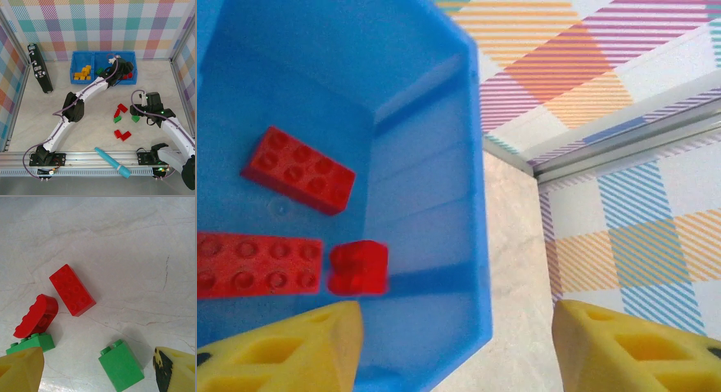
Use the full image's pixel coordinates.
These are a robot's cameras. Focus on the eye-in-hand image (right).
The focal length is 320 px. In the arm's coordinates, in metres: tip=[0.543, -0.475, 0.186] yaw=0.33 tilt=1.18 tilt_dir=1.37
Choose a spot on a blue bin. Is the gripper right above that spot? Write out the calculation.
Blue bin: pixel (443, 204)
Where the gripper would land: (249, 338)
Offset right in the picture: about 0.060 m
Offset up in the picture: about 0.077 m
Picture right, in the arm's axes = (cos(yaw), sin(yaw)) = (cos(0.33), sin(0.33)) = (0.946, 0.324)
Picture up, in the arm's axes = (-sin(yaw), cos(yaw)) = (-0.324, 0.946)
Move = offset right * picture right + offset up * picture up = 0.060 * (0.946, 0.324) + 0.077 * (-0.324, 0.946) = (0.032, 0.092) m
New position = tip + move = (0.543, -0.475) + (0.032, 0.092) = (0.575, -0.383) m
Length of the move = sqrt(0.032^2 + 0.092^2) = 0.097 m
Lined up (within 0.02 m)? 0.097 >= 0.02, so no
